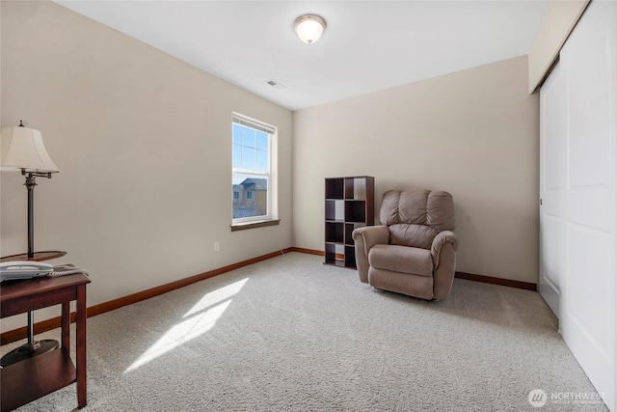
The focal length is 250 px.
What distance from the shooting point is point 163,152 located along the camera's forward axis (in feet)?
8.70

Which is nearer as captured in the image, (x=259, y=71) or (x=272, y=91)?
(x=259, y=71)

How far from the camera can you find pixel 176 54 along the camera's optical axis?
270 centimetres

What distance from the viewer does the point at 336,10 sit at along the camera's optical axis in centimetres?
205

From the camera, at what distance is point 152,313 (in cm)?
220

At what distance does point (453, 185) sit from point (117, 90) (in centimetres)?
375

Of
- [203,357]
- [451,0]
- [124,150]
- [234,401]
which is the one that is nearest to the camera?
[234,401]

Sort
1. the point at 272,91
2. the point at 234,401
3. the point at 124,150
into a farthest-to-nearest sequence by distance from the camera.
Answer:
1. the point at 272,91
2. the point at 124,150
3. the point at 234,401

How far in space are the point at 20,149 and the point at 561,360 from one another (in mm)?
3524

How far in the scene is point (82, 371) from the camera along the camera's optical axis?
121 centimetres

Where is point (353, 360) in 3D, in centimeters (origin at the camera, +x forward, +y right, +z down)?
(157, 28, 96)

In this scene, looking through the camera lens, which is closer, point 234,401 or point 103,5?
point 234,401

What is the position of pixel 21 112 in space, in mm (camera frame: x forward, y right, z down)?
(1817, -2079, -678)

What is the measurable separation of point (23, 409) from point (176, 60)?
3.01m

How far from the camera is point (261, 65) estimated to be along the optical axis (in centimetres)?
293

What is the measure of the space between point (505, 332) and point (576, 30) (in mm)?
2135

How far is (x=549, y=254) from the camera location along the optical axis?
91.9 inches

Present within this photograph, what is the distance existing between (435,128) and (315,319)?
2.75 metres

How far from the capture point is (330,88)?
355cm

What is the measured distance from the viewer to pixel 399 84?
3.44 m

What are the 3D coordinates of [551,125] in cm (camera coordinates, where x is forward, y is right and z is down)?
(222, 216, -71)

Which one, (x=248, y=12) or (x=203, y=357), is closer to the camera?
(x=203, y=357)

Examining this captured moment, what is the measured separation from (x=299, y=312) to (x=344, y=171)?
2.39 meters
